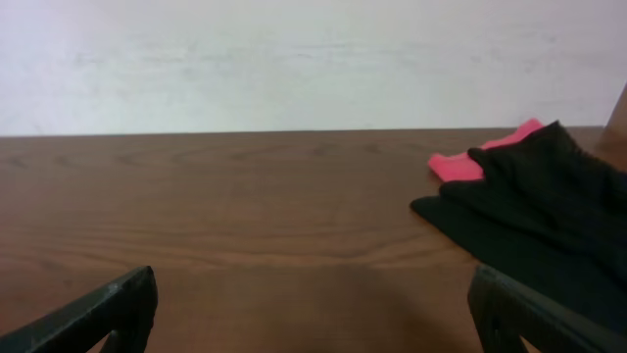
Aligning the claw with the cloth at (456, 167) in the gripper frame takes 8 inches right and 4 inches down.
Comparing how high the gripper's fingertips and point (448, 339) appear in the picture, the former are higher.
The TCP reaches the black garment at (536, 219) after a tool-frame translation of 10 inches right, 5 inches down and 9 inches forward.
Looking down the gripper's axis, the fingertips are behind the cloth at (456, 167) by 14 inches.
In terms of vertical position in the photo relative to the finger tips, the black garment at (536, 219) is further up.
